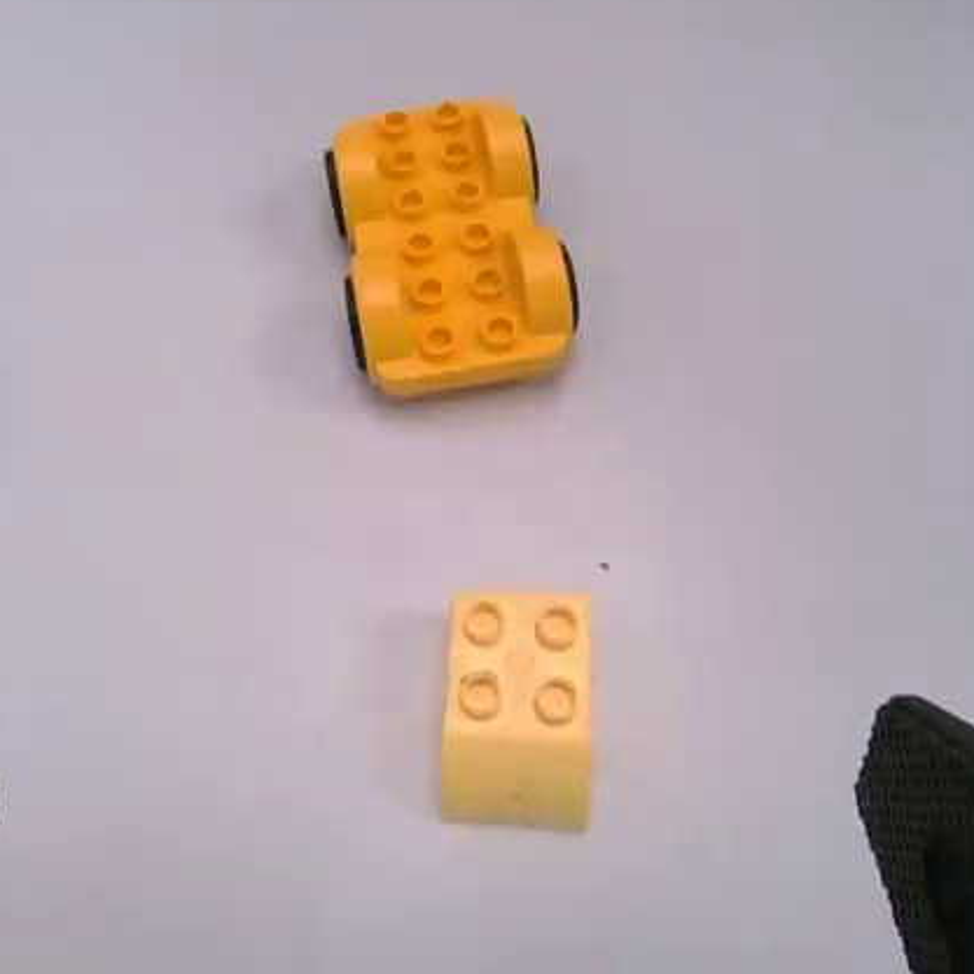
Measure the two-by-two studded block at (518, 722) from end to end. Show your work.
True size ≈ 5.2 cm
Opposite edges: (514, 825), (525, 592)
Size in the image = sqrt((525 - 514)^2 + (825 - 592)^2) = 233 px
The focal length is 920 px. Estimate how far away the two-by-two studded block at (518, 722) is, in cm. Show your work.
Depth = focal length * true size / size in the image = 920 * 5.2 / 233 = 20.5 cm
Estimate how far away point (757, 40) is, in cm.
31.7
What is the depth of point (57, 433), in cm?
25.9
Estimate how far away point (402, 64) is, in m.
0.321
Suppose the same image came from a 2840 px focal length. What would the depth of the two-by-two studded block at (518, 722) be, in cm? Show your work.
Depth = focal length * true size / size in the image = 2840 * 5.2 / 233 = 63.4 cm
